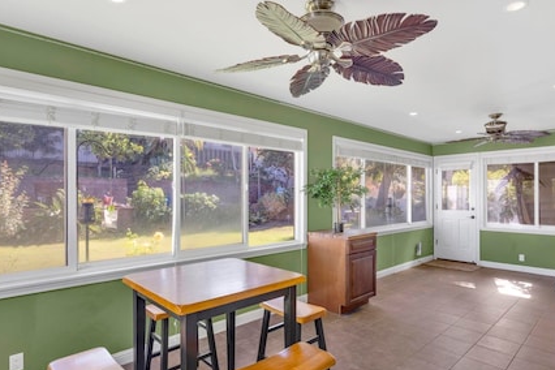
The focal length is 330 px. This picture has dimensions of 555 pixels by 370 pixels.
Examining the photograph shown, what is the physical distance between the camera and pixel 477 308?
12.4 feet

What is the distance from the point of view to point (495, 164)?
19.4 ft

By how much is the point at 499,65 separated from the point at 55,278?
384cm

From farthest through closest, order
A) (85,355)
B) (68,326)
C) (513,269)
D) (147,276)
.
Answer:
(513,269)
(68,326)
(147,276)
(85,355)

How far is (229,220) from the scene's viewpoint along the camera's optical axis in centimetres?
357

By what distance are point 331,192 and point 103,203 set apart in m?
2.32

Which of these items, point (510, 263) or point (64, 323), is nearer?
point (64, 323)

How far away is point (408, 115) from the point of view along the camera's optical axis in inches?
174

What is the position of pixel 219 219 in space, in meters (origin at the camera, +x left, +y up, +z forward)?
(0.58, -0.36, 3.48)

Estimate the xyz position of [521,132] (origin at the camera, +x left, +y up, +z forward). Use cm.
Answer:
(-305, 65, 394)

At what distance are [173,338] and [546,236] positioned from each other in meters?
5.92

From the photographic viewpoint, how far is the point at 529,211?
553cm

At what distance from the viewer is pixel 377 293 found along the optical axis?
174 inches

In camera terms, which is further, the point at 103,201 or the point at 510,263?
the point at 510,263

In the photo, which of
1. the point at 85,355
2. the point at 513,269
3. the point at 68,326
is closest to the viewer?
the point at 85,355

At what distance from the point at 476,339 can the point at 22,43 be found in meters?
4.37

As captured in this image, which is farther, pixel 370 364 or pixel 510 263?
pixel 510 263

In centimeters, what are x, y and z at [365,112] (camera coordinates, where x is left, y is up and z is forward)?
(-118, 95, 436)

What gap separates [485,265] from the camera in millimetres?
5915

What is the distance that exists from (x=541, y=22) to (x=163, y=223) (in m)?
3.22

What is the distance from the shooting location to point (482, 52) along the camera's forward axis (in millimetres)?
2458

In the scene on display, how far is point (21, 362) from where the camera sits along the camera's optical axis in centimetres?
233

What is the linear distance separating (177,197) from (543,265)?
5.93m
